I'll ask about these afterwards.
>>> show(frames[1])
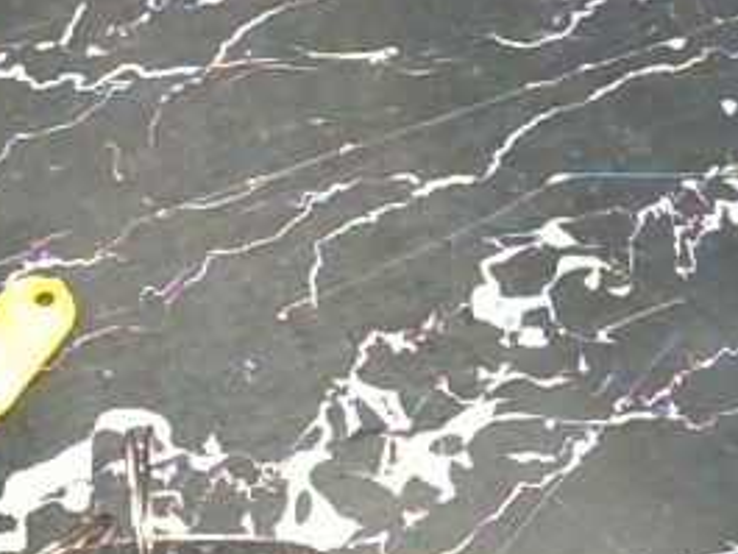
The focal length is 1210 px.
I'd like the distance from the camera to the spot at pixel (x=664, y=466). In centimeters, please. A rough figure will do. Roughly 33 centimeters from the viewpoint.
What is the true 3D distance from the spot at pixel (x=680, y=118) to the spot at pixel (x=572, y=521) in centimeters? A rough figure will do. Looks like 14 centimeters.
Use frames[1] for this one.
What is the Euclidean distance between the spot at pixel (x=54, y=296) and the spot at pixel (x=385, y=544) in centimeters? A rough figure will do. 11 centimeters
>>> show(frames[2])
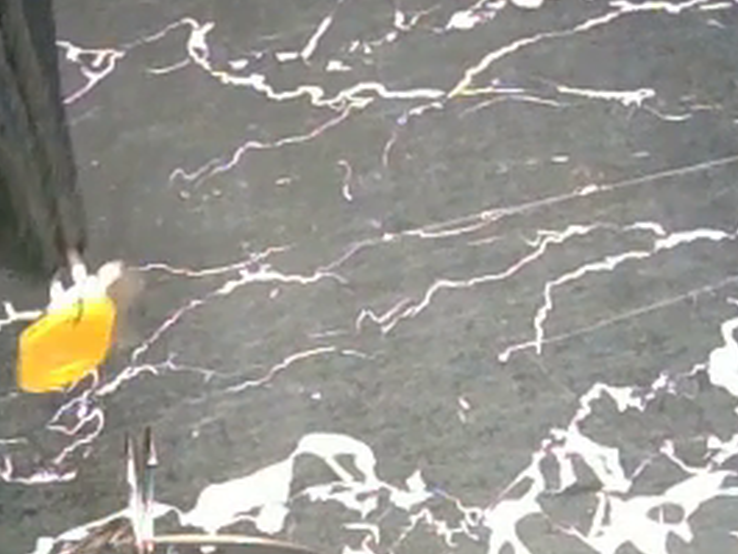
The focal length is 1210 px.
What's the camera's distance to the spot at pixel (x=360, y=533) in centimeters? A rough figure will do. I'd estimate 30 centimeters.
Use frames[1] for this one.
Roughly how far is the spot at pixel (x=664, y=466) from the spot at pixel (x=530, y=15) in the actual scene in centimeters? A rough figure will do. I get 15 centimeters.
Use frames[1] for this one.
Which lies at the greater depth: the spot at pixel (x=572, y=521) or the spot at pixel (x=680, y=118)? Looks like the spot at pixel (x=680, y=118).
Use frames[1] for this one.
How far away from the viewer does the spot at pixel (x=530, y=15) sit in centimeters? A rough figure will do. Close to 40 centimeters.
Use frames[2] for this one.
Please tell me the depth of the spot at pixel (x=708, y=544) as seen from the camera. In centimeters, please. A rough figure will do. 31 centimeters or so.
